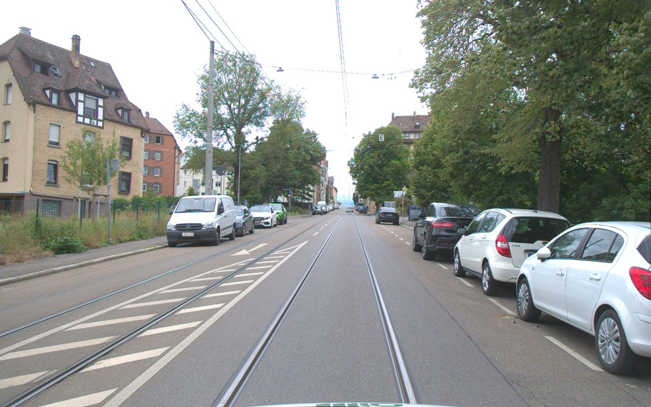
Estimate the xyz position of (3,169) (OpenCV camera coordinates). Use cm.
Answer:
(-2742, -250, 4586)

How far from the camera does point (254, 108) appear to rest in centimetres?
7299

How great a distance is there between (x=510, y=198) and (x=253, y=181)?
45976 millimetres

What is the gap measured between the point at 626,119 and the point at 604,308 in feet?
22.0

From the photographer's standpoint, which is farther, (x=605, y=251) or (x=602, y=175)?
(x=602, y=175)

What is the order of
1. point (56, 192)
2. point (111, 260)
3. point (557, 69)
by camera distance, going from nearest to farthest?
point (557, 69) < point (111, 260) < point (56, 192)

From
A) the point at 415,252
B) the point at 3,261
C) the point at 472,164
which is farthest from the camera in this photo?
the point at 472,164

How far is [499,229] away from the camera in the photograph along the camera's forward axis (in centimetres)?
1036

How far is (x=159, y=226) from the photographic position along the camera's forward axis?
25.5m

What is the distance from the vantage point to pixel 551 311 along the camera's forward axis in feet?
23.8

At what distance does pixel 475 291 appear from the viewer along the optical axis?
10.4 m

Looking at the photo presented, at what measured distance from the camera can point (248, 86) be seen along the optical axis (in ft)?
226

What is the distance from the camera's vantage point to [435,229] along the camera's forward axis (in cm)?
1575

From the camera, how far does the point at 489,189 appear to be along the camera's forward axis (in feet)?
98.5

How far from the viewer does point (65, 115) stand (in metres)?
47.2

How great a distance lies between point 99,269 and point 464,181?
18.9 metres

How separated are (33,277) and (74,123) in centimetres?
4030

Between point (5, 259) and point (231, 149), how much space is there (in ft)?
180

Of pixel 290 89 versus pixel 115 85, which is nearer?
pixel 115 85

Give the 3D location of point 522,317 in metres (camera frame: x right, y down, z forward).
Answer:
(2.82, 1.65, 8.06)

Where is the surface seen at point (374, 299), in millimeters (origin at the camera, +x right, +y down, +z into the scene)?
(690, 1519, 8741)

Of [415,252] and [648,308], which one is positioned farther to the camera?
[415,252]

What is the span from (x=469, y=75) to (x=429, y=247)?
17.4 feet
